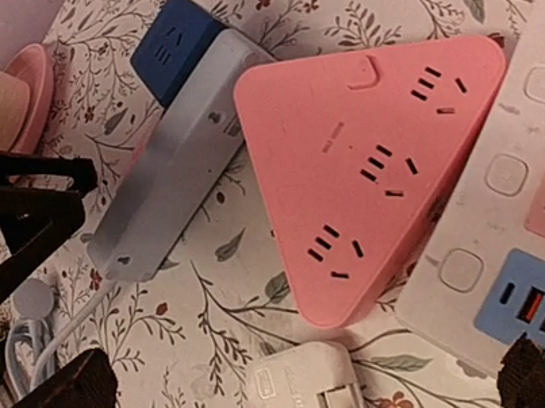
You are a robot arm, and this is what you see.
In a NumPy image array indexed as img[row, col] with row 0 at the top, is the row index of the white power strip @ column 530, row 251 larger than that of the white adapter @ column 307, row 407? no
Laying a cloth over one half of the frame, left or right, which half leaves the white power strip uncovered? left
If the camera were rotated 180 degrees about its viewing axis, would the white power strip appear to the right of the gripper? no
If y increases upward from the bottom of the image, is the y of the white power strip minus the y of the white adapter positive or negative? positive
